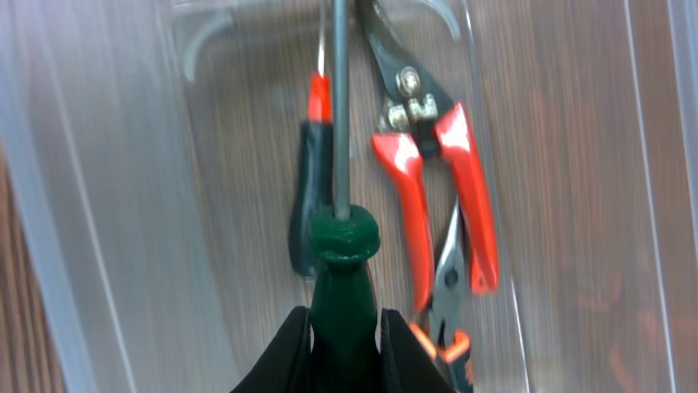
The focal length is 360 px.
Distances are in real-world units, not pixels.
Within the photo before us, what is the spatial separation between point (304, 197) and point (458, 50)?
11.8 centimetres

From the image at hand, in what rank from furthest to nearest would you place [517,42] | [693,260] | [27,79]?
[693,260], [517,42], [27,79]

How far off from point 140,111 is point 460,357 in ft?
0.692

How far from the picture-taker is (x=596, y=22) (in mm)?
206

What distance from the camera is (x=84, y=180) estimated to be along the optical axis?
0.176m

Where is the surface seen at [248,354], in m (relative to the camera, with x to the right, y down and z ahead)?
(-0.053, 0.086, 0.191)

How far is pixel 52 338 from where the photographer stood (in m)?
0.178

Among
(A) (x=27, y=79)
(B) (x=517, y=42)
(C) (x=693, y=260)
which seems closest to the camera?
(A) (x=27, y=79)

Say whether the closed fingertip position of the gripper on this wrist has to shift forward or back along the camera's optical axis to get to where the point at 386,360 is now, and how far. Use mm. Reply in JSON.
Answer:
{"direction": "back", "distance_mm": 22}

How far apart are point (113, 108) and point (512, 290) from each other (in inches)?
9.39

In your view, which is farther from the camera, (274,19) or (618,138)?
(618,138)

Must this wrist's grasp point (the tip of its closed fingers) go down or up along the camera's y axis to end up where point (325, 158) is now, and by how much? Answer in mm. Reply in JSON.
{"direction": "up", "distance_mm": 53}

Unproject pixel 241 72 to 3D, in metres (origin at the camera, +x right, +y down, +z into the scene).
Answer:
(-0.054, -0.063, 0.182)

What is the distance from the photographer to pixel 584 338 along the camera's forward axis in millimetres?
216

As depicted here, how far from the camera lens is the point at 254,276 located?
189 mm

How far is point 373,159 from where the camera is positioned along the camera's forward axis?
0.194 metres

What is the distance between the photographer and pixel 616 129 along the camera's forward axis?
8.31 inches

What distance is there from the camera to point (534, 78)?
0.203 meters

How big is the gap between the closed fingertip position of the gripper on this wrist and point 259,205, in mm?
107

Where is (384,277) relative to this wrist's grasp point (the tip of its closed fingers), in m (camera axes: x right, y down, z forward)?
(0.022, 0.011, 0.103)

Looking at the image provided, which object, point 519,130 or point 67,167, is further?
point 519,130

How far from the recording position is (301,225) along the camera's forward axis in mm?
183

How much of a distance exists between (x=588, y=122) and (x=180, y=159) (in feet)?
0.762

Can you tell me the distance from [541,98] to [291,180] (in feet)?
0.496

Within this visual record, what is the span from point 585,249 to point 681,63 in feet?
0.418

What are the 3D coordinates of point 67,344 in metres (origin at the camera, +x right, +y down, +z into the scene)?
(-0.142, 0.076, 0.179)
